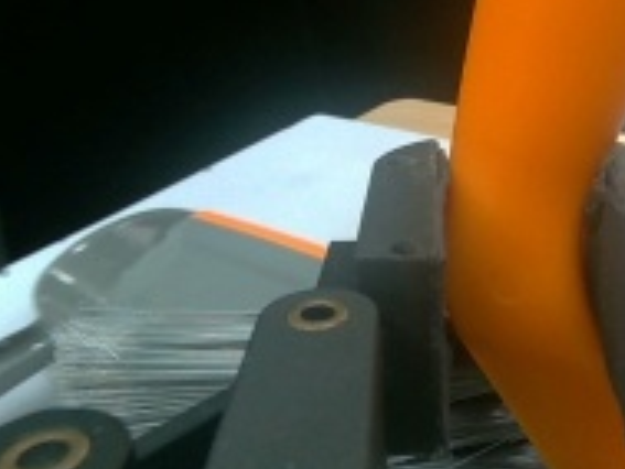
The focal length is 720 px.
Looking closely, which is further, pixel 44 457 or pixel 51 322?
pixel 51 322

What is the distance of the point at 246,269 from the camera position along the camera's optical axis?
45.7 cm

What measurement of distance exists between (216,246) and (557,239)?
0.415 m

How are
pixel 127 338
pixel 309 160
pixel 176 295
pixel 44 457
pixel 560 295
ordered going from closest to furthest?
1. pixel 44 457
2. pixel 560 295
3. pixel 127 338
4. pixel 176 295
5. pixel 309 160

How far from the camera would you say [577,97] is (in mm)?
77

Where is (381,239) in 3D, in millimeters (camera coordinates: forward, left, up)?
(76, -8, -1)

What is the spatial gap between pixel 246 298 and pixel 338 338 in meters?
0.363

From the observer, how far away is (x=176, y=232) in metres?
0.520

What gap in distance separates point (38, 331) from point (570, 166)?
35.4cm

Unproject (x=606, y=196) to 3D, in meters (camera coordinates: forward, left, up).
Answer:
(0.083, -0.036, 0.005)

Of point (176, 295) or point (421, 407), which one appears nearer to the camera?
point (421, 407)

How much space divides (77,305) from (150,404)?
0.326 ft

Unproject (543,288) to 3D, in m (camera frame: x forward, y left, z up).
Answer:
(0.088, -0.029, -0.007)

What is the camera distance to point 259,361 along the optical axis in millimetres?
66

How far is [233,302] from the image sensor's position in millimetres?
429

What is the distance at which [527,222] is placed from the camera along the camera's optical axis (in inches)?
3.30

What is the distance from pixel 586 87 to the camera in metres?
0.076

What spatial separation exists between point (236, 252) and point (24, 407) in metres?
0.146

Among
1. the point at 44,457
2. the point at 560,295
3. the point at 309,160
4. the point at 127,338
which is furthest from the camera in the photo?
the point at 309,160

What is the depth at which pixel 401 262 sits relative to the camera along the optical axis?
72 millimetres

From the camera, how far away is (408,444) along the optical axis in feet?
0.263

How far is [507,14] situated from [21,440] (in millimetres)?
62

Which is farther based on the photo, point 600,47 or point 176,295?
point 176,295
